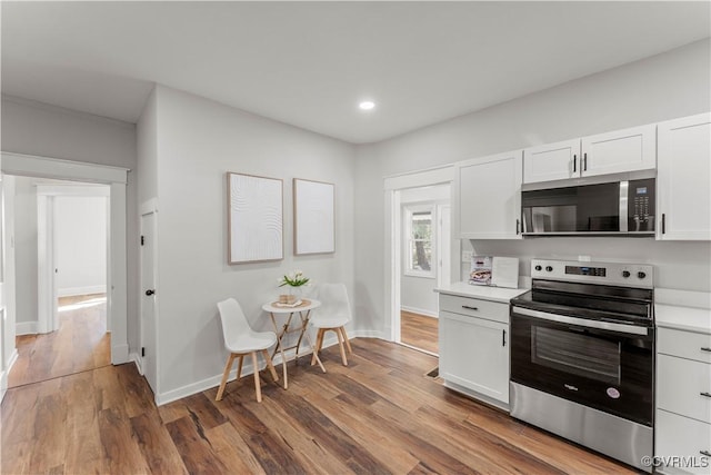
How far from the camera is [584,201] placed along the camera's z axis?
7.56 feet

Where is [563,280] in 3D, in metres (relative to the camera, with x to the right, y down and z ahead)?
(1.79, 0.37, 2.61)

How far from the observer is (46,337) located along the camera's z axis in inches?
169

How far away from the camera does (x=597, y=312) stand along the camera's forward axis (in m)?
2.01

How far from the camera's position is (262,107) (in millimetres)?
3141

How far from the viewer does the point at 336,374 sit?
3.21m

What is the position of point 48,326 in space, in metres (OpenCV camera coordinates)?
(-4.56, 1.32, 4.50)

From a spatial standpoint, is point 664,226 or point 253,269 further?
point 253,269

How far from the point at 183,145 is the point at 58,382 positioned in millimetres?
2699

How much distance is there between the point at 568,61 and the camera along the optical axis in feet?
7.64

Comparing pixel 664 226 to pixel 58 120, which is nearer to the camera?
pixel 664 226

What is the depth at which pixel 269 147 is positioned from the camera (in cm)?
345

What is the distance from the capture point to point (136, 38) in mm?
2043

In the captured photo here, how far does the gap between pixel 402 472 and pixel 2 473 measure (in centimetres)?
247

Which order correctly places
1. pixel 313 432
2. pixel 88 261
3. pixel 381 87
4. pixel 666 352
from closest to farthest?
pixel 666 352
pixel 313 432
pixel 381 87
pixel 88 261

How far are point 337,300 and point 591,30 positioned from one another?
334cm

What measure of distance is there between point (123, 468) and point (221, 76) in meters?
2.89

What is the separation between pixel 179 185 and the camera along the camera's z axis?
2770 mm

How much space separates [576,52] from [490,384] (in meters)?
2.63

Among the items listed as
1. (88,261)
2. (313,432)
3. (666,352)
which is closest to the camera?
(666,352)

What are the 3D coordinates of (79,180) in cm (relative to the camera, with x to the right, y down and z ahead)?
(-297, -61, 327)

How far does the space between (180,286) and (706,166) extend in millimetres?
3991
